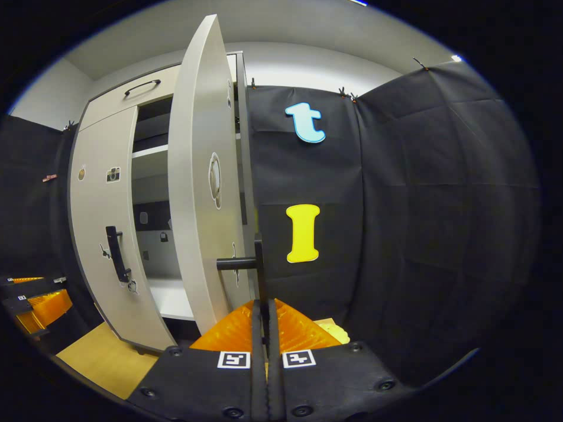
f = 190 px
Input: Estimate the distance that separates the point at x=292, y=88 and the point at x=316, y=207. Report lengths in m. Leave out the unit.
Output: 0.732
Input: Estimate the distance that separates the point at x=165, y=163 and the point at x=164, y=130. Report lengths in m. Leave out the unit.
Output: 0.210
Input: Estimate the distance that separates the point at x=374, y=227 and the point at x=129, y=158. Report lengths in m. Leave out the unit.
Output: 0.938
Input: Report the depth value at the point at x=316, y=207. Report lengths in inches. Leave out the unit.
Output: 31.7
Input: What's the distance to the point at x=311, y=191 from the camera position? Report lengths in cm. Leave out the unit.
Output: 80.0
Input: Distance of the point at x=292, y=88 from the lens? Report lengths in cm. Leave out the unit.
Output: 82.3
